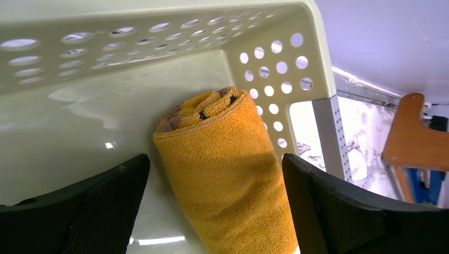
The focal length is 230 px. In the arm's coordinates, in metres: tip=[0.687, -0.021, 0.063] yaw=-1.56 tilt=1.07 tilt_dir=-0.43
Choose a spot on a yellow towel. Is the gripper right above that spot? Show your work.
Yellow towel: pixel (214, 145)
Spot straight below the gripper: (215, 158)
Offset right in the image ≈ -0.017 m
Offset up in the image ≈ 0.009 m
Image right, in the arm's axes = (cos(yaw), sin(yaw)) = (cos(-1.56), sin(-1.56)) = (0.011, -1.000)
Image up, in the arm's axes = (-sin(yaw), cos(yaw)) = (1.000, 0.011)
Move = offset right × image right + offset up × image up = -0.017 × (0.011, -1.000) + 0.009 × (1.000, 0.011) = (0.009, 0.017) m
Target = tip + move = (0.687, -0.021) + (0.009, 0.017) = (0.696, -0.004) m
Length of the move = √(0.009² + 0.017²) = 0.019 m
Lined up (within 0.02 m)? 0.019 < 0.02, so yes
